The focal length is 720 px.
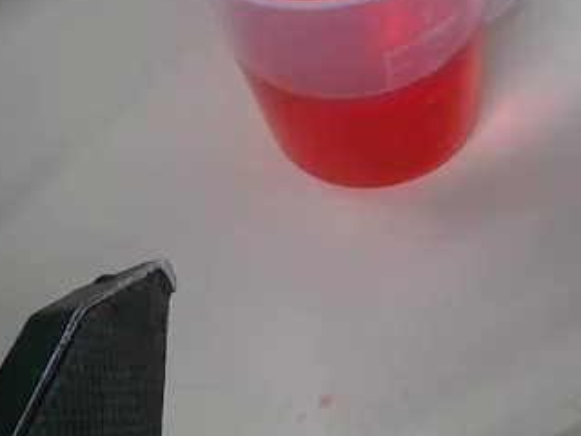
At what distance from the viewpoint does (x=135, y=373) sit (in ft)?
0.287

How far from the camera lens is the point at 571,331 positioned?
22.4cm

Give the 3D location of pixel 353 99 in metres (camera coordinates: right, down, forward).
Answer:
(0.019, -0.035, 0.212)

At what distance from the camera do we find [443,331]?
0.233 m

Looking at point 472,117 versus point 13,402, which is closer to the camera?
point 13,402

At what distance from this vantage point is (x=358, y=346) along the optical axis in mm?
236

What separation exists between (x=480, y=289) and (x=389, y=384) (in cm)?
4.4

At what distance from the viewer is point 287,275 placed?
252 millimetres

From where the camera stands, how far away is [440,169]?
0.258 metres

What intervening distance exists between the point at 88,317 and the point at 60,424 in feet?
0.044

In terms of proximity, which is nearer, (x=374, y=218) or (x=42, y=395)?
(x=42, y=395)

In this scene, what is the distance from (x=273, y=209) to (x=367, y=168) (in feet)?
0.128

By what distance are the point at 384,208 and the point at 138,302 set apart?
17.2 centimetres

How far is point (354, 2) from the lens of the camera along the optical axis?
0.175 metres

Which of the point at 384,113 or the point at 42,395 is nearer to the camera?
the point at 42,395

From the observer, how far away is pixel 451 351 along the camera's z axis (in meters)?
0.229

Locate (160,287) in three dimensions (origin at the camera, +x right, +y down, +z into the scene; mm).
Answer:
(-18, 10, 102)

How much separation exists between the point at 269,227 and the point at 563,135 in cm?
11.2

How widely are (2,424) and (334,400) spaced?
0.570 ft

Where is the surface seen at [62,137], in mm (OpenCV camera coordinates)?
(-92, -33, 298)

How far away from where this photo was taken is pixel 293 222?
0.260 metres
